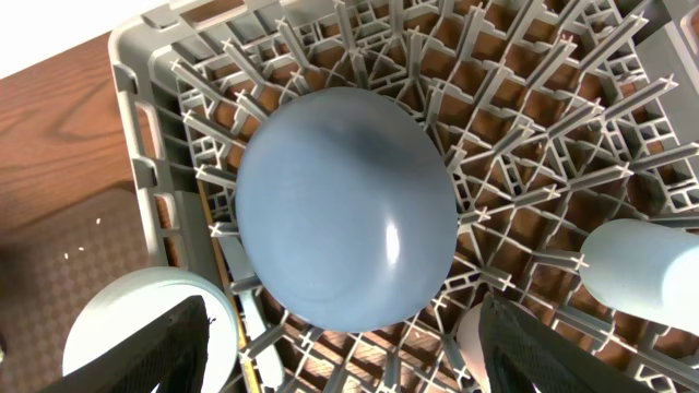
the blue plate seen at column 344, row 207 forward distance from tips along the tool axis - 13.6 centimetres
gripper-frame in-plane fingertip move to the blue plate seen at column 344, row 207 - 0.2 centimetres left, 3.3 centimetres down
